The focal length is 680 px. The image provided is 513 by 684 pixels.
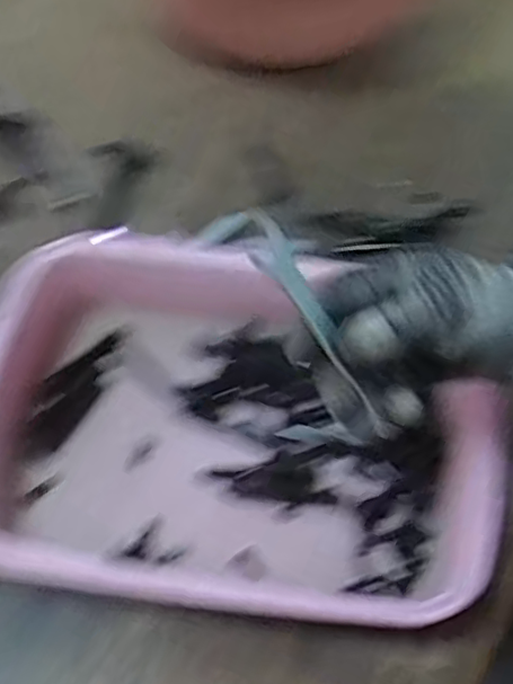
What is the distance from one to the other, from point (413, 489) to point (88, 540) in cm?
21.4

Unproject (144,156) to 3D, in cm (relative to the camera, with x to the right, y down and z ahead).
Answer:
(-10.1, -15.6, 64.1)

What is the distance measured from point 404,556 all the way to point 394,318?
0.186m

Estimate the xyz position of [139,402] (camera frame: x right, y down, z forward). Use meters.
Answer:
(-0.082, 0.045, 0.469)

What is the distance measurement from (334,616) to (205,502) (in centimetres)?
12.3

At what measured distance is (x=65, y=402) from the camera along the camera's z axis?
469mm

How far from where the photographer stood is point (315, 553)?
418mm

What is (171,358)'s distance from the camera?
19.42 inches

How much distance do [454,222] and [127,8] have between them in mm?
370

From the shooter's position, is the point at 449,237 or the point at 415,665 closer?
the point at 415,665

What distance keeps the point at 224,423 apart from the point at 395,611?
181 millimetres

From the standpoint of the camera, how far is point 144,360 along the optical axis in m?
0.490

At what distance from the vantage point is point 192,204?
65.2 centimetres

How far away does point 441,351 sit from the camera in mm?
324

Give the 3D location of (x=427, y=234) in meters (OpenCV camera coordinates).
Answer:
(0.141, -0.081, 0.604)

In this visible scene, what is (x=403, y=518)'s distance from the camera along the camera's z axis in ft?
1.426

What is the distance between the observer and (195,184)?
65.2 cm

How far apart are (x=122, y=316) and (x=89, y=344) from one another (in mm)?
31

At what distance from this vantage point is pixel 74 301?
1.583 ft
